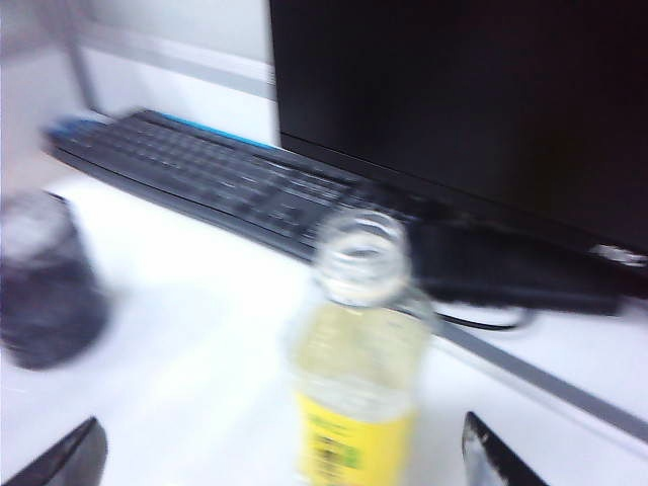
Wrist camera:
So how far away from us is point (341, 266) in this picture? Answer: Close to 0.158 m.
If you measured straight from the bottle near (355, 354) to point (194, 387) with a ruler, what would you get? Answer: I get 0.177 m.
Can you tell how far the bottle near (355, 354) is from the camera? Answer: Close to 0.171 m.
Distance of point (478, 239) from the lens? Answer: Its depth is about 0.366 m.
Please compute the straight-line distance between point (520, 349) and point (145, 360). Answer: I'd say 0.263 m.
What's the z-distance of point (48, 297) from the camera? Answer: Roughly 0.287 m.
